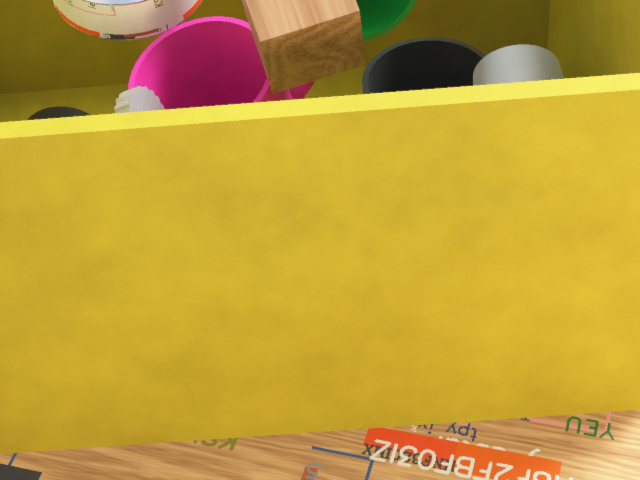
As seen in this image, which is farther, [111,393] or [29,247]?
[111,393]

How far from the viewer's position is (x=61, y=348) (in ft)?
2.158

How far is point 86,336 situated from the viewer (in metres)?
0.652

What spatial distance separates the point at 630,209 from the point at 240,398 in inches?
8.64

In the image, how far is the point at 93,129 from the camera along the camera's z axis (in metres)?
0.558

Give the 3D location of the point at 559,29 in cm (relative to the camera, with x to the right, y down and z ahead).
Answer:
(14.8, -13.0, 84.5)

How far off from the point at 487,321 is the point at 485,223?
0.223 ft

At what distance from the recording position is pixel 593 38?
72.9 cm

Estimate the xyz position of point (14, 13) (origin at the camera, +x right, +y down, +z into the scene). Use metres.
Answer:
(-0.194, -0.144, 0.870)

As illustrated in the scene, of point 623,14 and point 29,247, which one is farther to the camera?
point 623,14

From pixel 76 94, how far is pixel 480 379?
371mm

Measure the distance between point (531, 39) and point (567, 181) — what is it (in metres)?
0.331

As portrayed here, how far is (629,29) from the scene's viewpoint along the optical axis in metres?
0.633

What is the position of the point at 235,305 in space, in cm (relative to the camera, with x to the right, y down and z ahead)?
(-3.9, 3.1, 63.9)

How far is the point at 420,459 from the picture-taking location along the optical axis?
69.8cm

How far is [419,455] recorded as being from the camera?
700mm

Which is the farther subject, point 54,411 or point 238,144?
point 54,411

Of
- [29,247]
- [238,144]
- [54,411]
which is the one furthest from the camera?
[54,411]

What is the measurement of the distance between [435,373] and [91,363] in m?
0.170

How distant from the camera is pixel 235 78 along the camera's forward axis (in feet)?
2.455

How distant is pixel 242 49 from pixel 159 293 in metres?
0.159

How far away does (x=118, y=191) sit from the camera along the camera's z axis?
582 mm

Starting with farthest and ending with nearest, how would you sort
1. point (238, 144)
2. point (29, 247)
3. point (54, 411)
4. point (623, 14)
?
1. point (54, 411)
2. point (623, 14)
3. point (29, 247)
4. point (238, 144)
